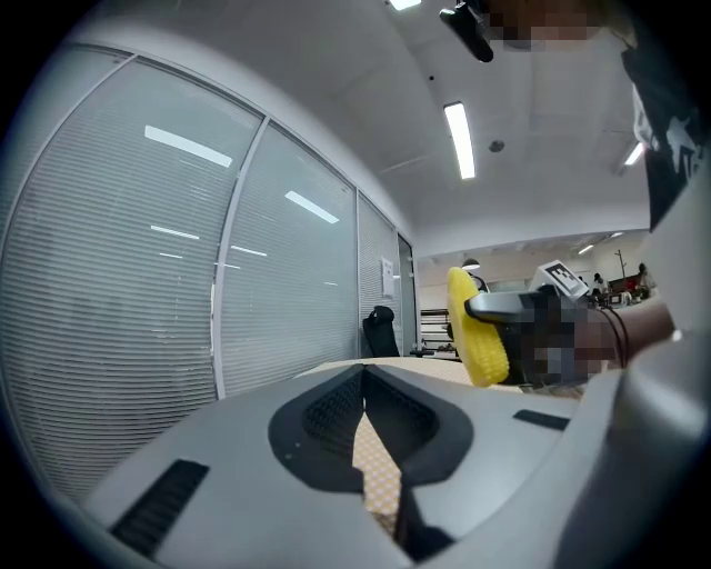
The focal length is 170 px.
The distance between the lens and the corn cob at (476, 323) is 0.17 metres.
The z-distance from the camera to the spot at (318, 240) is 1.18 metres.
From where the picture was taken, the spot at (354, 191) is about 1.67 metres away.
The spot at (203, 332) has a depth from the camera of 0.55 metres.
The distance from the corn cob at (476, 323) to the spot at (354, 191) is 1.83 metres.
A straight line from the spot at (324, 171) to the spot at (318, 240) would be 0.69 metres long.
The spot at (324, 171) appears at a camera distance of 1.31 metres.
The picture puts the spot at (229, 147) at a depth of 0.64 metres.
